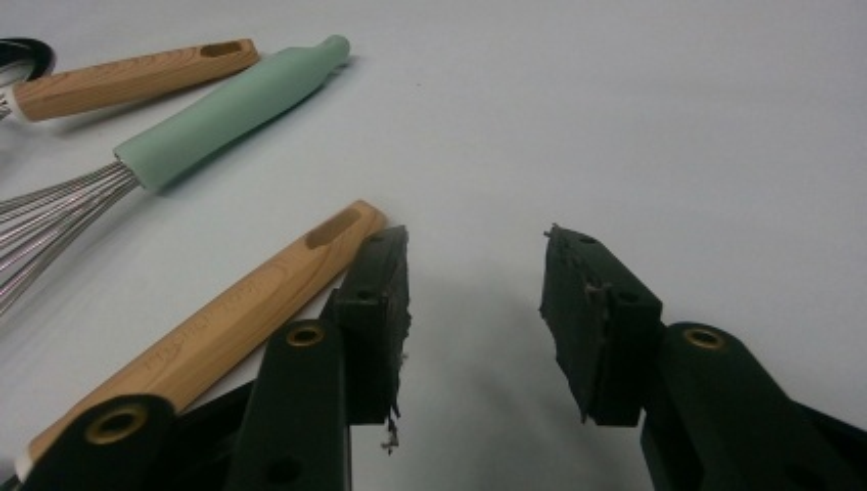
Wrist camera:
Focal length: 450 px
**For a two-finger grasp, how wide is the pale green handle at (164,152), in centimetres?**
Roughly 2.4 centimetres.

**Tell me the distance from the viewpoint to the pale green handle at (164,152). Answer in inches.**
Roughly 7.6 inches.

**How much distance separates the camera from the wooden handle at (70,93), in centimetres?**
Roughly 22.7 centimetres.

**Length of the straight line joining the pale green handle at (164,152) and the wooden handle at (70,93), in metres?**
Roughly 0.086 metres.

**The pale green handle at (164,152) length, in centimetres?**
Roughly 12.3 centimetres.

